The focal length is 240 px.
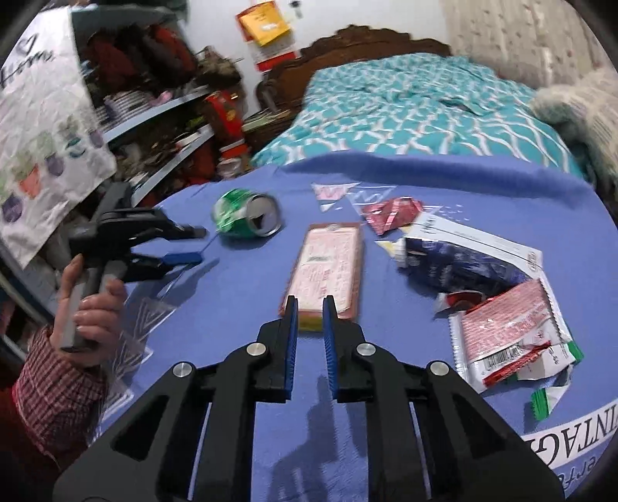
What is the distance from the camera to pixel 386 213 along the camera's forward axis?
27.8cm

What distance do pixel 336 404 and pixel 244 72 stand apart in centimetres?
236.3

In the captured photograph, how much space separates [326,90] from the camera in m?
1.396

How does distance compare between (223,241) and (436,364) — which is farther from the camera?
(223,241)

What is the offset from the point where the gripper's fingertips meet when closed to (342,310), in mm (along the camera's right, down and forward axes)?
(23, 8, 33)

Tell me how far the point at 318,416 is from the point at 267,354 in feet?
0.348

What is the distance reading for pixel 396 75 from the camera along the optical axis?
127.0cm

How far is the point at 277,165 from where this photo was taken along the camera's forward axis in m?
0.515

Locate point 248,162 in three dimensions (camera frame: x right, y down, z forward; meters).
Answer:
(-0.506, -0.711, 1.848)

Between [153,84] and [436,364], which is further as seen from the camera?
[153,84]

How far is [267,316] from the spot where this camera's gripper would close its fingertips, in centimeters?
10.2

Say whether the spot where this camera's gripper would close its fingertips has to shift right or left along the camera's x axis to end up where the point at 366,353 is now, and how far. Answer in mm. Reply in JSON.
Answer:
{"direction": "right", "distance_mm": 18}

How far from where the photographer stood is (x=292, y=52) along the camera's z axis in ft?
5.041

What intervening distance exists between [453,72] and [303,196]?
1.734 m

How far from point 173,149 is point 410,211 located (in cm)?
149.5

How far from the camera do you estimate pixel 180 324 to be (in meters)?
0.235

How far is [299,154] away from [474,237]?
1.462 ft

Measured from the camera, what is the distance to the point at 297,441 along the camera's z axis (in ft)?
0.405

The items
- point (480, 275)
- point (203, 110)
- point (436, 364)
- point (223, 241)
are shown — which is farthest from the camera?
point (203, 110)

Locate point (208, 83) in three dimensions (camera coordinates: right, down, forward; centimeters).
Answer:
(-82.7, -134.8, 147.4)

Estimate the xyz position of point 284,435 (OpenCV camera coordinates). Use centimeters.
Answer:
(-1.8, 13.3, 12.9)

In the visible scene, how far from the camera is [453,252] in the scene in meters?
0.159

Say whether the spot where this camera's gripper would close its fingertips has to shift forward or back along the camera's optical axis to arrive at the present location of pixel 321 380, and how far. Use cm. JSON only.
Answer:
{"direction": "forward", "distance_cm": 2.9}

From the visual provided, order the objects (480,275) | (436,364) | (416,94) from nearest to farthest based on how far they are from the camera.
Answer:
(436,364), (480,275), (416,94)

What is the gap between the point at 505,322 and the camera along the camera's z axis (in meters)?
0.121

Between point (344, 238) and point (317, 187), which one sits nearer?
point (344, 238)

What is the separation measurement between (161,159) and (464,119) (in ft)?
4.885
